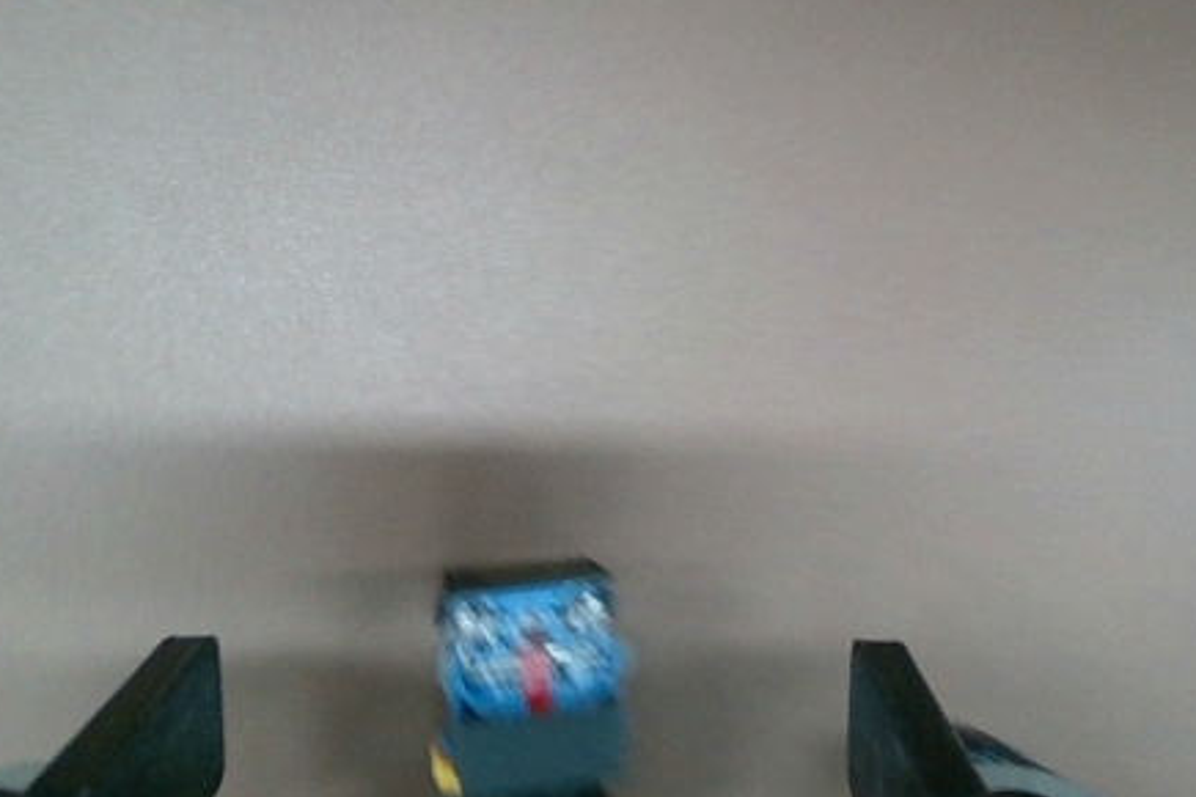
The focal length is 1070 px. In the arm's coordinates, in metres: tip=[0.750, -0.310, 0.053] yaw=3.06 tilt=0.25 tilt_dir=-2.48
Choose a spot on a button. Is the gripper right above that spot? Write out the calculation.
Button: pixel (529, 677)
Spot straight below the gripper: (510, 595)
Error right in the image ≈ 0.003 m
Error up in the image ≈ -0.016 m
Image right, in the arm's axes = (cos(yaw), sin(yaw)) = (cos(3.06), sin(3.06)) = (-0.997, 0.082)
Image up, in the arm's axes = (-sin(yaw), cos(yaw)) = (-0.082, -0.997)
Move = error right * image right + error up * image up = 0.003 * (-0.997, 0.082) + (-0.016) * (-0.082, -0.997) = (-0.002, 0.016) m
Target = tip + move = (0.750, -0.310) + (-0.002, 0.016) = (0.748, -0.294) m
Distance to move = sqrt((-0.002)^2 + 0.016^2) = 0.016 m
Lined up (within 0.02 m)? 0.016 < 0.02, so yes
